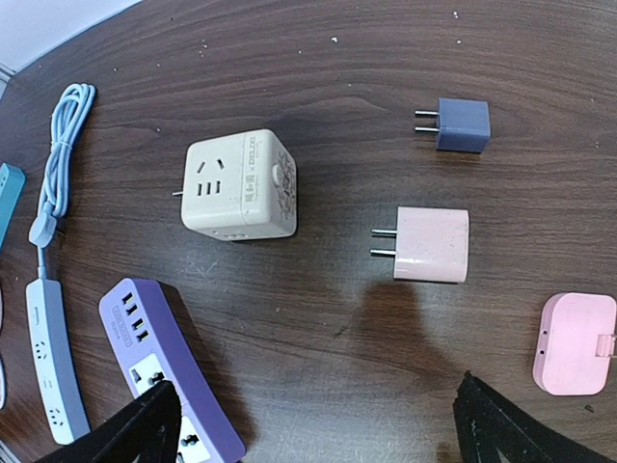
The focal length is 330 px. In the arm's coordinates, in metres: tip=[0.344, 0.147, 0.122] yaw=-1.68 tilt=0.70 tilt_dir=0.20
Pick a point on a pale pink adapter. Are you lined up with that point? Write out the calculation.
Pale pink adapter: at (431, 251)
Where the gripper would land, going straight down: (361, 355)
Error right in the image ≈ 0.045 m
Error up in the image ≈ 0.060 m
Image right, in the arm's axes = (cos(yaw), sin(yaw)) = (cos(-1.68), sin(-1.68)) = (-0.109, -0.994)
Image up, in the arm's axes = (-sin(yaw), cos(yaw)) = (0.994, -0.109)
Move = error right × image right + error up × image up = 0.045 × (-0.109, -0.994) + 0.060 × (0.994, -0.109) = (0.055, -0.051) m
New position = tip + move = (0.344, 0.147) + (0.055, -0.051) = (0.399, 0.096) m
Distance to move = √(0.055² + (-0.051)²) = 0.075 m
Lined up (within 0.02 m)? 0.075 ≥ 0.02, so no
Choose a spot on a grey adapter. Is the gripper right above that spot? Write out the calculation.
Grey adapter: at (461, 127)
Where the gripper would land, going straight down: (361, 355)
Error right in the image ≈ 0.074 m
Error up in the image ≈ 0.135 m
Image right, in the arm's axes = (cos(yaw), sin(yaw)) = (cos(-1.68), sin(-1.68)) = (-0.109, -0.994)
Image up, in the arm's axes = (-sin(yaw), cos(yaw)) = (0.994, -0.109)
Move = error right × image right + error up × image up = 0.074 × (-0.109, -0.994) + 0.135 × (0.994, -0.109) = (0.126, -0.088) m
New position = tip + move = (0.344, 0.147) + (0.126, -0.088) = (0.470, 0.059) m
Distance to move = √(0.126² + (-0.088)²) = 0.154 m
Lined up (within 0.02 m)? 0.154 ≥ 0.02, so no
